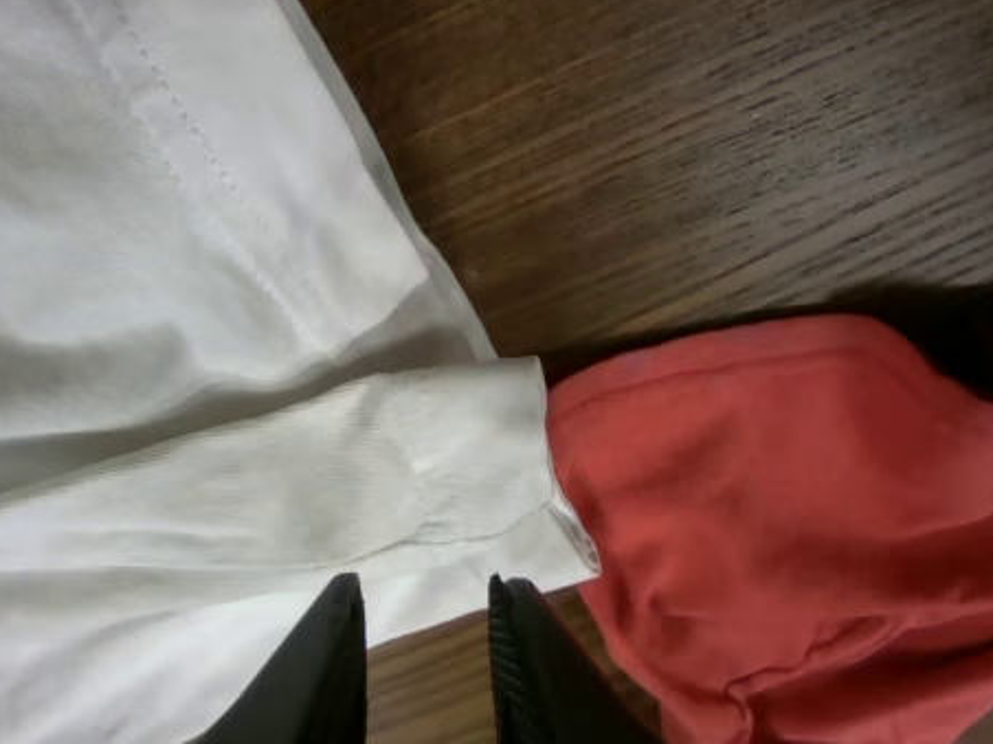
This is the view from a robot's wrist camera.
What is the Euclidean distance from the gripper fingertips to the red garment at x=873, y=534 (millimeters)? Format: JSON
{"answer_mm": 148}

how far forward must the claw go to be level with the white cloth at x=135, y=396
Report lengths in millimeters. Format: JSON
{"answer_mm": 39}

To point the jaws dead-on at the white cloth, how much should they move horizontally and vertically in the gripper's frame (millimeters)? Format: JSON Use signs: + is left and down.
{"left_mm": 55, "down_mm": -11}

